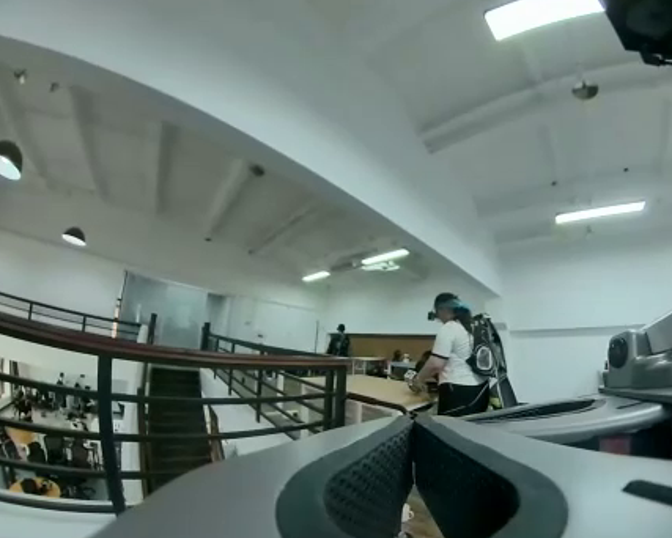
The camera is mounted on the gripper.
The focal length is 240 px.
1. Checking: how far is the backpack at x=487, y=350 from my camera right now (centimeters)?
126.7 centimeters
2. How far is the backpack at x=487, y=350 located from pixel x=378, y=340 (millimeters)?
4844 millimeters
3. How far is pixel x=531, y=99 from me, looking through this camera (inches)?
64.2 inches
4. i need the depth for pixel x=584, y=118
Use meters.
1.481 meters
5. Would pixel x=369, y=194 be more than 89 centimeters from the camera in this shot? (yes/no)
yes
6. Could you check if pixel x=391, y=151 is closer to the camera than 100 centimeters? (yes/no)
no
